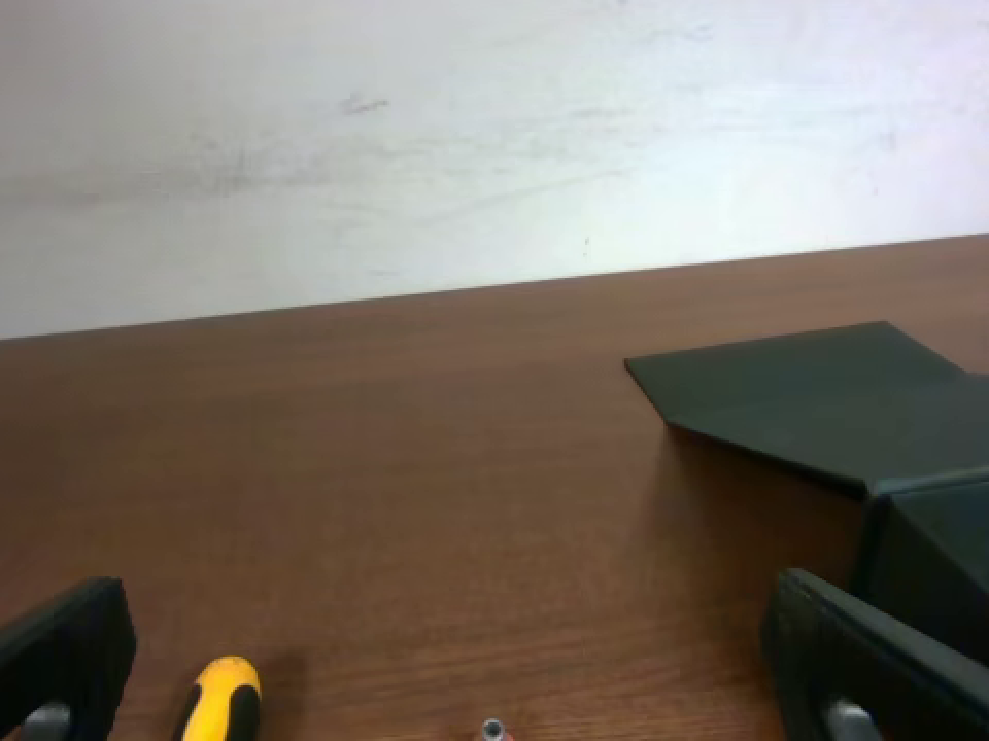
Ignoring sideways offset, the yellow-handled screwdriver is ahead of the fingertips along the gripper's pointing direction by 9.0 cm.
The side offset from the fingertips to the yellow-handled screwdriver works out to 8.5 cm to the left.
